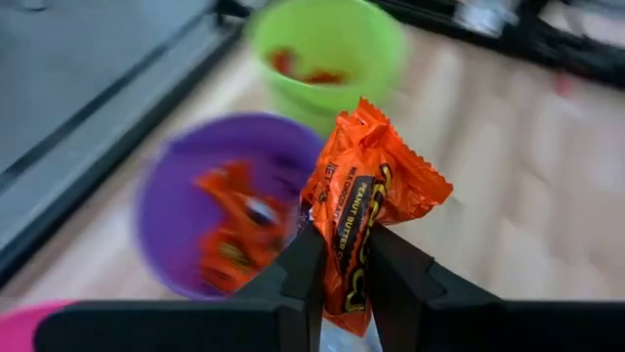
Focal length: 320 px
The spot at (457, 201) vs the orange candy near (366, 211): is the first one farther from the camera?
yes
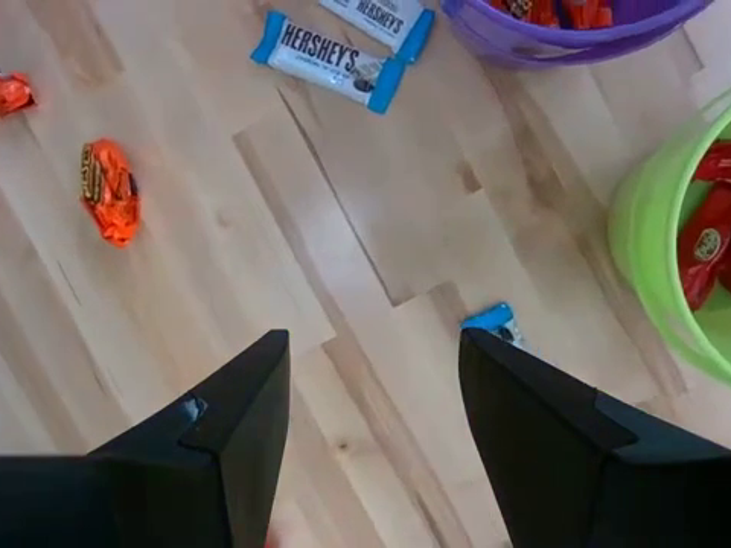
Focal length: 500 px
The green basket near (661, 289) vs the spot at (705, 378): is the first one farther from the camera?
no
